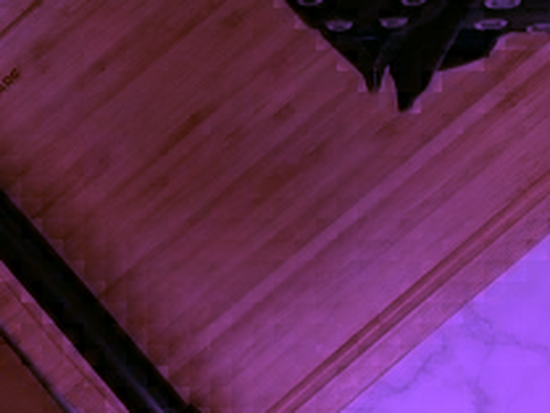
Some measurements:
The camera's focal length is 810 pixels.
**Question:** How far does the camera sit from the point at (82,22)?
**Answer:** About 0.461 m.

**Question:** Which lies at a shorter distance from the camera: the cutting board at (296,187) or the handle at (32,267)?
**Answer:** The handle.

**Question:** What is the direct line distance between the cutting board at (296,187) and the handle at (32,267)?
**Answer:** About 0.151 m.

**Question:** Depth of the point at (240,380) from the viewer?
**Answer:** About 0.434 m.

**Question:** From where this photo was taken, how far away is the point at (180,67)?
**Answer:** About 0.457 m.

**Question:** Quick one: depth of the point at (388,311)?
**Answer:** About 0.438 m.

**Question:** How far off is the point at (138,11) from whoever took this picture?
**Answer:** About 0.461 m.

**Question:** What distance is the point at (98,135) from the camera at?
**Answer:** About 0.454 m.

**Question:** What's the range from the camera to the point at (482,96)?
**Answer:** About 0.450 m.

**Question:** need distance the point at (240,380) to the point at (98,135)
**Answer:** About 0.157 m.

